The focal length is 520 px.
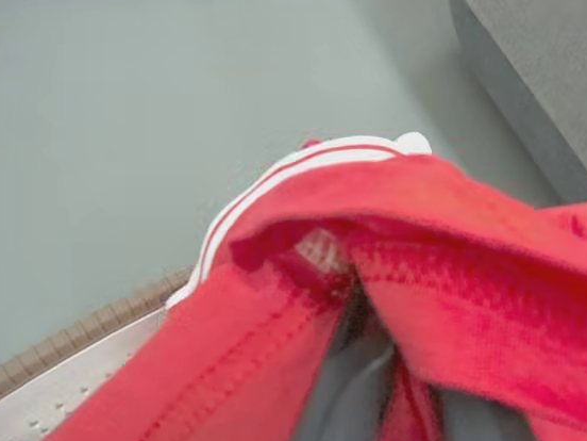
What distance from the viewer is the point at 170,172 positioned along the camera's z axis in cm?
45.9

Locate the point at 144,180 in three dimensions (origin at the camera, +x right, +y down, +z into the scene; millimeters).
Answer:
(-118, -33, 453)

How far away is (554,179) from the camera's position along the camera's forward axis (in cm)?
44.3

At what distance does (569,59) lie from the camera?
1.195 feet

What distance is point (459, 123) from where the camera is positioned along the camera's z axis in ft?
1.720

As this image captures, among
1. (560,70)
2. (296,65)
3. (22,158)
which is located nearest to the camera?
(560,70)

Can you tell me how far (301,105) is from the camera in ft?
1.672

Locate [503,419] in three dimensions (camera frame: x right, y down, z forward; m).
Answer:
(0.028, 0.027, 0.065)

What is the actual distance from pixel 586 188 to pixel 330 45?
30.1 cm

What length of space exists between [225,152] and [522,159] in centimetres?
29.5

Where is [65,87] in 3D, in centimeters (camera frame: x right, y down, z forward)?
(-19.0, -11.3, 48.5)

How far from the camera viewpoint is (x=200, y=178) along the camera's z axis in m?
0.459

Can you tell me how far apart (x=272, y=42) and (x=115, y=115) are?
17.1 centimetres

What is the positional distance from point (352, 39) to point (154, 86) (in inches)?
8.25

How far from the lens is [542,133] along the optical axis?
426mm

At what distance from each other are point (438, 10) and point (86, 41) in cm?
37.8

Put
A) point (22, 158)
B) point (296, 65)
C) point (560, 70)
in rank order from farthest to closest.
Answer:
point (296, 65), point (22, 158), point (560, 70)

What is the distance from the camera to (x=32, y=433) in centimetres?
26.2

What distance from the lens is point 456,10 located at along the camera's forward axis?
1.572 feet

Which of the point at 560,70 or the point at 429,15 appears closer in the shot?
the point at 560,70

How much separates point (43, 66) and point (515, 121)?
1.394ft

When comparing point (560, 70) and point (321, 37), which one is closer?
point (560, 70)
